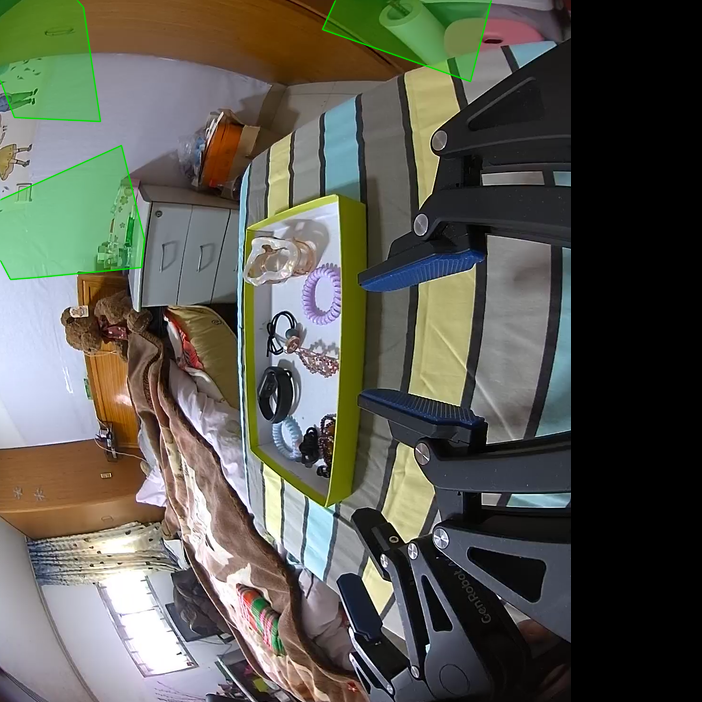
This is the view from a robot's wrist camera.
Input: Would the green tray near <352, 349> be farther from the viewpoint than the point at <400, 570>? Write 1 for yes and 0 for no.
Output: 1
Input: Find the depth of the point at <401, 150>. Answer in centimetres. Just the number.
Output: 17.6
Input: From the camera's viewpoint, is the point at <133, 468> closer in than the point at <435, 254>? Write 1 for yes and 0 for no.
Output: 0
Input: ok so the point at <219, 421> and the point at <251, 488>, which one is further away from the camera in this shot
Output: point at <219, 421>
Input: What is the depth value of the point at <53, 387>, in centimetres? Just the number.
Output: 146.5
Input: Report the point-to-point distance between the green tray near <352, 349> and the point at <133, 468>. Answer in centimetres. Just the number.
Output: 225.0
